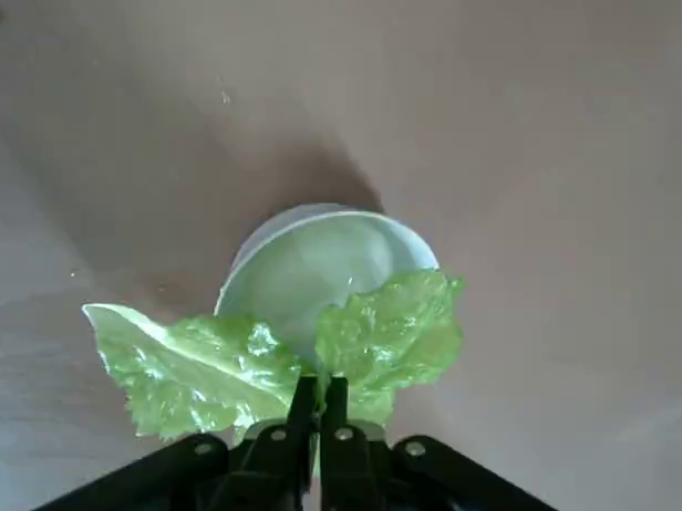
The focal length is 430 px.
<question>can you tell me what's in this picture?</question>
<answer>a black gripper has some wet green lettuce in front of a round white bowl or cup on a plain brownish-grey surface.</answer>
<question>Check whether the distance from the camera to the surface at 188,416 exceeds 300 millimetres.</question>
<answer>no</answer>
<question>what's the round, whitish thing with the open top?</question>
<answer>a bowl or cup</answer>
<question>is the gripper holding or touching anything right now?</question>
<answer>yes, it's holding lettuce.</answer>
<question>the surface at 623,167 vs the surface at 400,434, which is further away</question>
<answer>the surface at 400,434</answer>
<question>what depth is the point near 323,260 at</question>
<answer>226 millimetres</answer>
